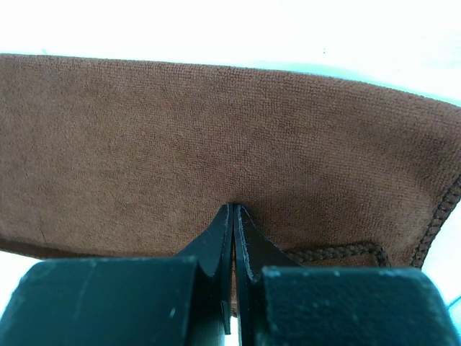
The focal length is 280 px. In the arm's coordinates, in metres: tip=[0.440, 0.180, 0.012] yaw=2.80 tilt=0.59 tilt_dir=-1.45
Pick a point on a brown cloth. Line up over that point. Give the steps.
Brown cloth: at (124, 154)
Going straight down, the gripper lands at: (233, 211)
Offset right in the picture: about -0.062 m
Offset up in the picture: about 0.027 m
Picture right, in the arm's axes = (cos(yaw), sin(yaw)) = (cos(2.80), sin(2.80)) = (-0.942, 0.335)
Picture up, in the arm's axes = (-sin(yaw), cos(yaw)) = (-0.335, -0.942)
Move = offset right * picture right + offset up * picture up = -0.062 * (-0.942, 0.335) + 0.027 * (-0.335, -0.942) = (0.049, -0.046) m
New position = tip + move = (0.440, 0.180) + (0.049, -0.046) = (0.489, 0.134) m
Length of the move = sqrt(0.049^2 + (-0.046)^2) = 0.067 m
Lined up before the move (within 0.02 m)? 0.067 >= 0.02, so no
